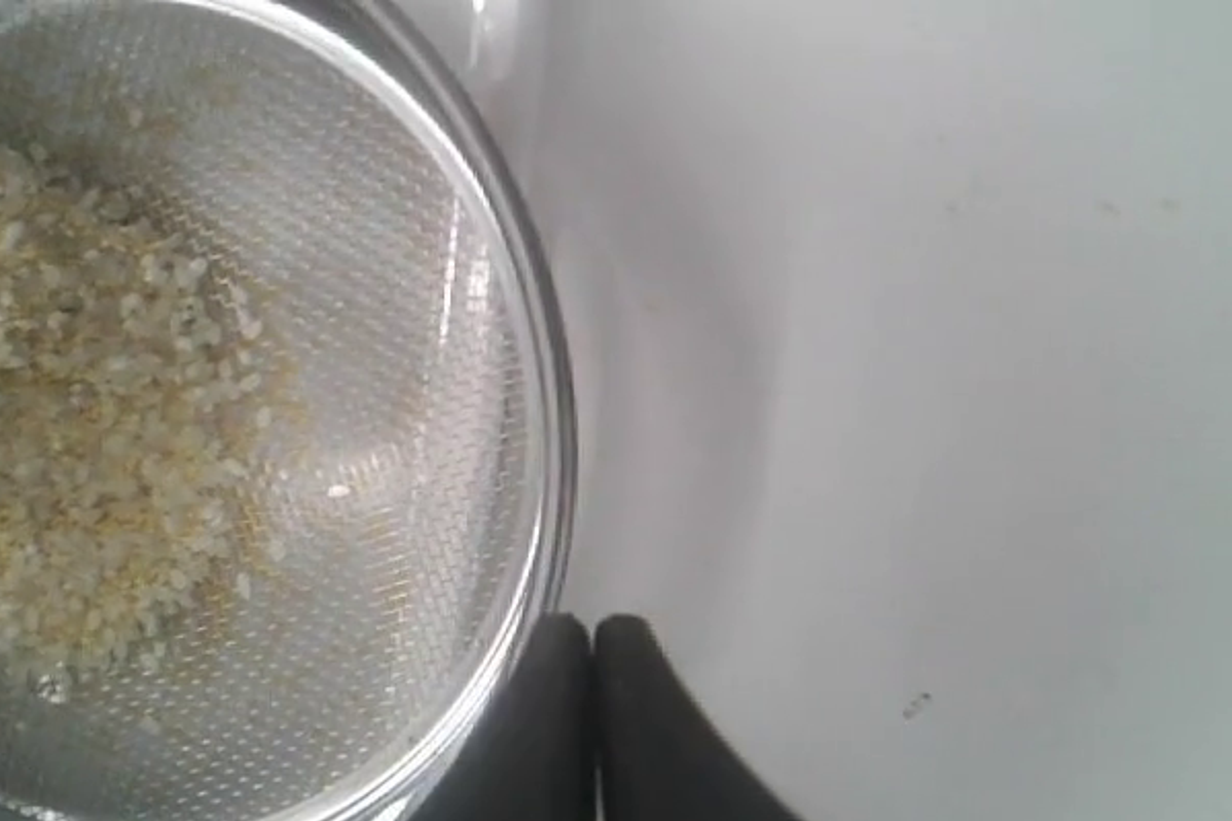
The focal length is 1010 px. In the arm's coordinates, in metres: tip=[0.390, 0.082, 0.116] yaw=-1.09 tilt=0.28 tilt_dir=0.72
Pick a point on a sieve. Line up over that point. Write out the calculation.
Sieve: pixel (311, 153)
Going straight down, the gripper lands at: (595, 557)
Error right in the image: about -0.062 m
Error up in the image: about 0.088 m
Image right, in the arm's axes = (cos(yaw), sin(yaw)) = (cos(-1.09), sin(-1.09)) = (0.462, -0.887)
Image up, in the arm's axes = (-sin(yaw), cos(yaw)) = (0.887, 0.462)
Move = error right * image right + error up * image up = -0.062 * (0.462, -0.887) + 0.088 * (0.887, 0.462) = (0.049, 0.096) m
New position = tip + move = (0.390, 0.082) + (0.049, 0.096) = (0.439, 0.178) m
Length of the move = sqrt(0.049^2 + 0.096^2) = 0.108 m
Lined up already (within 0.02 m)? 0.108 >= 0.02, so no
